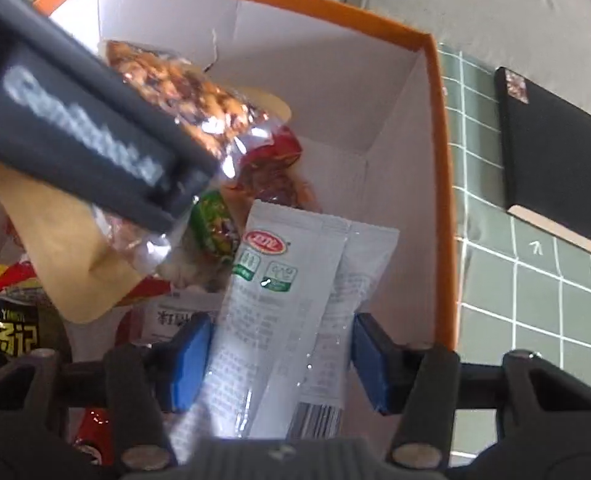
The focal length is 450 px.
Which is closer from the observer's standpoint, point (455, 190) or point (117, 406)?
point (117, 406)

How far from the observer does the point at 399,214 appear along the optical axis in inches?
9.05

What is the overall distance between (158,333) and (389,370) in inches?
5.35

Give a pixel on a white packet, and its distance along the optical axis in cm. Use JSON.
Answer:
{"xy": [278, 312], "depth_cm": 15.0}

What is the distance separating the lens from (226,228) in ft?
0.75

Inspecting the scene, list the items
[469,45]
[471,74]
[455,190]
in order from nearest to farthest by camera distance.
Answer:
[455,190] < [471,74] < [469,45]

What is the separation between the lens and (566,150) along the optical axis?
40.0 centimetres

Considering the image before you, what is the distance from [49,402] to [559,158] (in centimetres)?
44.8

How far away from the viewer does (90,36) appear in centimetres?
26.6

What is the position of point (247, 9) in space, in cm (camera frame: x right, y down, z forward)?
(-2.8, -13.6, 24.9)

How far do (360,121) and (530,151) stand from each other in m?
0.19

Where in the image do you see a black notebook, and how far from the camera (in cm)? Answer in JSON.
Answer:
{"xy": [561, 164], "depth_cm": 38.6}

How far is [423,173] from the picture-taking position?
8.35 inches

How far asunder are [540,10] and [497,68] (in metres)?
0.23

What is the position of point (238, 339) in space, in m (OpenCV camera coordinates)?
(-0.018, 0.032, 0.143)

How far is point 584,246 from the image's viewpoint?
0.35m

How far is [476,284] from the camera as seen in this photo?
30.7 centimetres

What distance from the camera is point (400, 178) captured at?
246 mm

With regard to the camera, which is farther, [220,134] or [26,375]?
[220,134]
